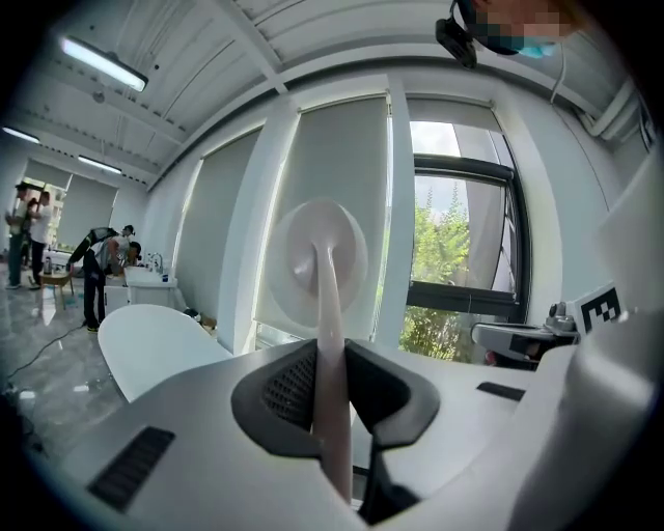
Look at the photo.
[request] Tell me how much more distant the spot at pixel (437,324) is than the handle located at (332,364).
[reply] about 85.6 cm
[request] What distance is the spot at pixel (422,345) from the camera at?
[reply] about 96.1 cm
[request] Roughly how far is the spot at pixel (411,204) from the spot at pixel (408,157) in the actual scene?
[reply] about 27.5 cm
